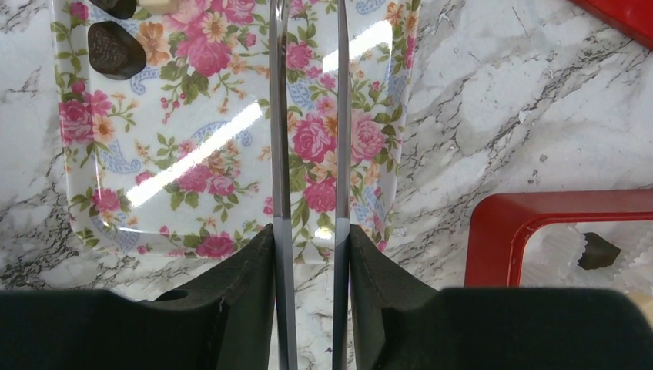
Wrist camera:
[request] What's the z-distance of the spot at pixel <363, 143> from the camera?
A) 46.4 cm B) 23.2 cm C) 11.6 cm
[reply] B
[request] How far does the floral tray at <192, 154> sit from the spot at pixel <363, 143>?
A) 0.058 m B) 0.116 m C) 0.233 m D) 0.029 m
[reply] B
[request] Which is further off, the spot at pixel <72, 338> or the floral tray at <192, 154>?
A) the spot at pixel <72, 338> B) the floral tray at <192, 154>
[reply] B
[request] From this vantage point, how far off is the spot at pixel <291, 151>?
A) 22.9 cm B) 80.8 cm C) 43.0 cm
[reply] A
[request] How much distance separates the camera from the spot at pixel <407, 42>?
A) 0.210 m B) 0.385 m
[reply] A
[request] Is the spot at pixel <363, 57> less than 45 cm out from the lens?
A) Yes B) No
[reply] A
